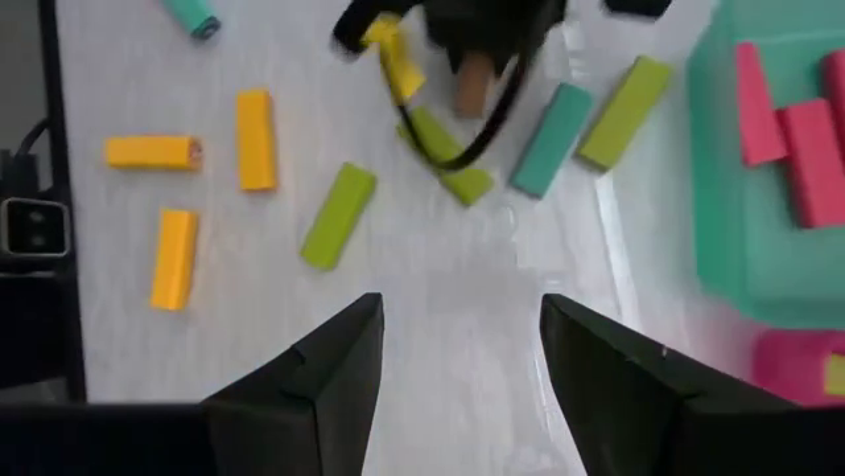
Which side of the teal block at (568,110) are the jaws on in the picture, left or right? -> left
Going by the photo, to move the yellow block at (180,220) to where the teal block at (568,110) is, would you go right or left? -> right
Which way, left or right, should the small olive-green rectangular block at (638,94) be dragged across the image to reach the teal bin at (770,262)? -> right
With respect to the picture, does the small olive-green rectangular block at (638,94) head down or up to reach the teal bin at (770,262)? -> down
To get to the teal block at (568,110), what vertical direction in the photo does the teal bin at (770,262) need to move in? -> up
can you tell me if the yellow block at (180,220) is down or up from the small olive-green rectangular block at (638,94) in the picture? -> down
